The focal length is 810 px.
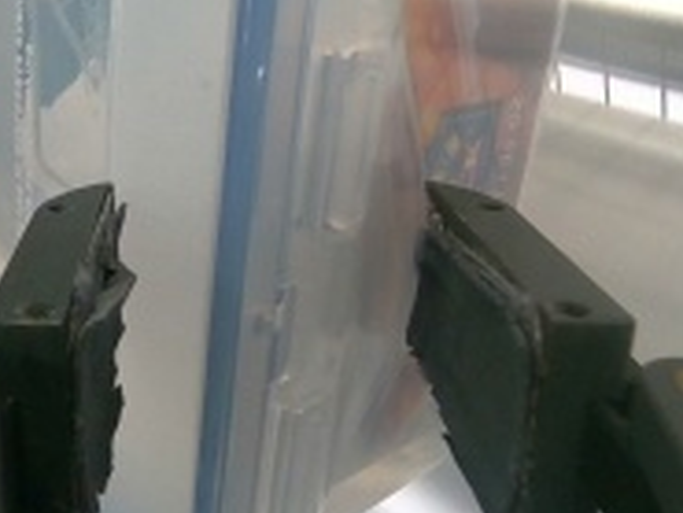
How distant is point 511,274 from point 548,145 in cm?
31.8

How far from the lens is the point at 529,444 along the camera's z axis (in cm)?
7.8

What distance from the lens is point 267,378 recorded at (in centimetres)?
9.4

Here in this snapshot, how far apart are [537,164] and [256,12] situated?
0.32m

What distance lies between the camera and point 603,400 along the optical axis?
0.256 ft

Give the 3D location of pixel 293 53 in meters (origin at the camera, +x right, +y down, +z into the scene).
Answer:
(-0.005, -0.020, 0.080)

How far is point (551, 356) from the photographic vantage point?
3.00 inches

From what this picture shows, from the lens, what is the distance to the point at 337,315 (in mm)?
99

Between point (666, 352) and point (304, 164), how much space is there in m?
0.26

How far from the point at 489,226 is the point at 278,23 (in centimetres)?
3.4

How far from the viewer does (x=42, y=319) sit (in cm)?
6.7

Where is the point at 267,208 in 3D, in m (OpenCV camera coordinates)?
(-0.008, -0.005, 0.086)

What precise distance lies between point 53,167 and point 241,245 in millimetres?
61

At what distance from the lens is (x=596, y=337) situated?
76 millimetres

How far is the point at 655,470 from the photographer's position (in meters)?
0.07

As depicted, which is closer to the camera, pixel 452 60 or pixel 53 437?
pixel 53 437

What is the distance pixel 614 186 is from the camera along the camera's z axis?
362mm

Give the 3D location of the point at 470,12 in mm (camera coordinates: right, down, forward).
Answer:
(16, -30, 102)
